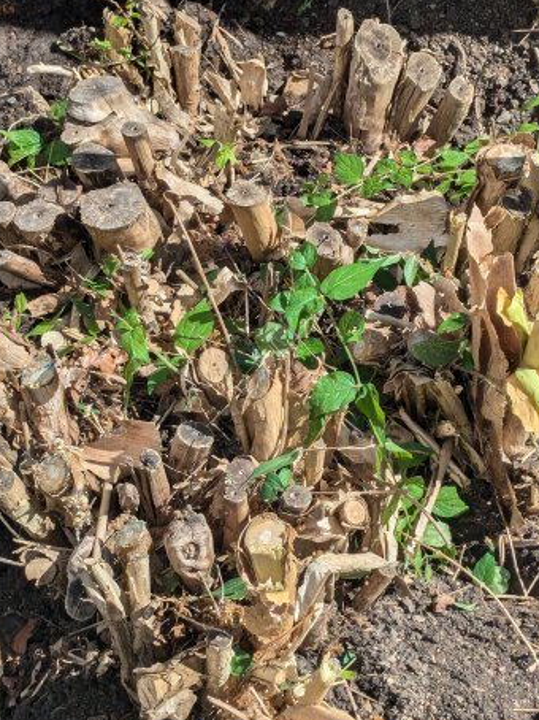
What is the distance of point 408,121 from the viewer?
9.71 feet

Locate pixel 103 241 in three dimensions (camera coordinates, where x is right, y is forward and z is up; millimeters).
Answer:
(-400, 2629, 285)

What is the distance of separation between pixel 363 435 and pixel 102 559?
2.07ft

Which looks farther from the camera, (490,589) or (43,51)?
(43,51)

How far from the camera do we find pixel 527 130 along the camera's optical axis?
2.80m

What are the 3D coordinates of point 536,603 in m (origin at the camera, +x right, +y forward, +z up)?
(0.57, 2.34, -0.52)

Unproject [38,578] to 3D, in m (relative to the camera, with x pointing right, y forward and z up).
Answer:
(-0.51, 2.40, -0.48)

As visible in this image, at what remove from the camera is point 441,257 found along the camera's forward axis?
2658mm

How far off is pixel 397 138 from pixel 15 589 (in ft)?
5.09

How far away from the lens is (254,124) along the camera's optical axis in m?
3.09

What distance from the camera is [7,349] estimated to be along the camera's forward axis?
256 centimetres

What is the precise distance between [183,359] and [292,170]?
703 mm

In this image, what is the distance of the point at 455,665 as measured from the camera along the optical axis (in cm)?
225

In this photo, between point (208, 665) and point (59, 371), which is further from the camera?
point (59, 371)

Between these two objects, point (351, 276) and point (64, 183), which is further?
point (64, 183)

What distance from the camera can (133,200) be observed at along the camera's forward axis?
2590mm

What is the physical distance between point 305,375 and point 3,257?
0.84 meters

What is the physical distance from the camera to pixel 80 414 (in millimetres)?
2593

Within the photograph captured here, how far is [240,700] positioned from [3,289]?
1284mm

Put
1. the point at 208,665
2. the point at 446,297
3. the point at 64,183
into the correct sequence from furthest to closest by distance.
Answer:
1. the point at 64,183
2. the point at 446,297
3. the point at 208,665

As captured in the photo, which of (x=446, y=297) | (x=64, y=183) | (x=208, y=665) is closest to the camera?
(x=208, y=665)

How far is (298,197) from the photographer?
9.33ft

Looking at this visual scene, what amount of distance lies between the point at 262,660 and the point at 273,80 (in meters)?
1.81
